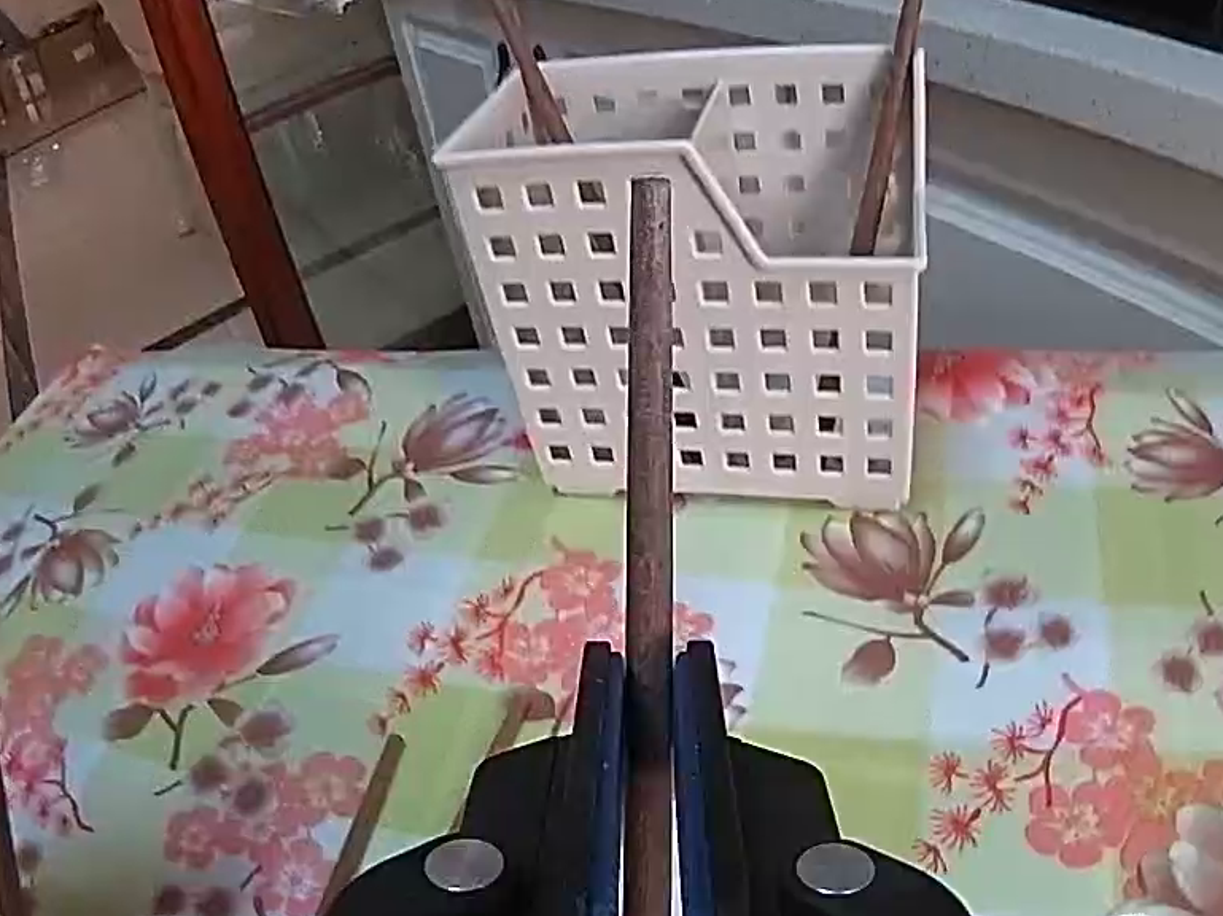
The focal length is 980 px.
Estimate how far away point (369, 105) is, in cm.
142.9
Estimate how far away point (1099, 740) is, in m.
0.259
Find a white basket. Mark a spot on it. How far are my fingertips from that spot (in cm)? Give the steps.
Where the fingertips would meet: at (653, 708), depth ≈ 12.9 cm
White basket: at (719, 310), depth ≈ 30.3 cm
Forward = object depth − fingertip depth = 30.3 − 12.9 = 17.4 cm
Right of the fingertips ≈ 2.2 cm
Down from the fingertips ≈ -7.6 cm
Total distance = √(forward² + right² + down²) = √(17.4² + 2.2² + (-7.6)²) = 19.1 cm
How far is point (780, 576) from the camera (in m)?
0.332
